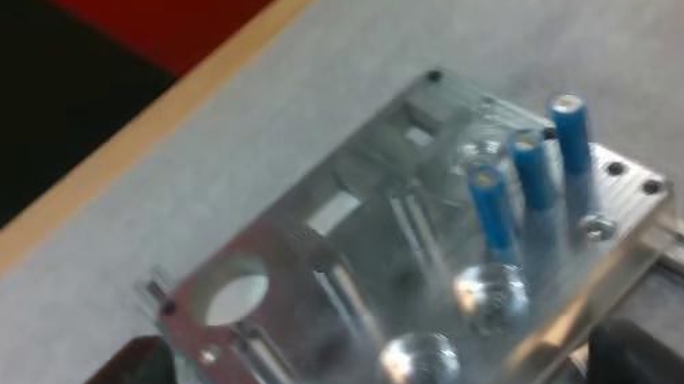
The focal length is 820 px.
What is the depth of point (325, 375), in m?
0.42
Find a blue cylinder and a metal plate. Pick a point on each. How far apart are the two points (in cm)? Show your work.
Blue cylinder: pixel (566, 106), depth: about 42.4 cm
Metal plate: pixel (386, 331), depth: about 42.4 cm
Difference across the image: about 14.8 cm
Depth difference = 42.4 - 42.4 = 0.0 cm
Distance = sqrt(difference across the image^2 + depth difference^2) = sqrt(14.8^2 + 0.0^2) = 14.8 cm
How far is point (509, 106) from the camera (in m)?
0.50
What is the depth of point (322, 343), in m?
0.43
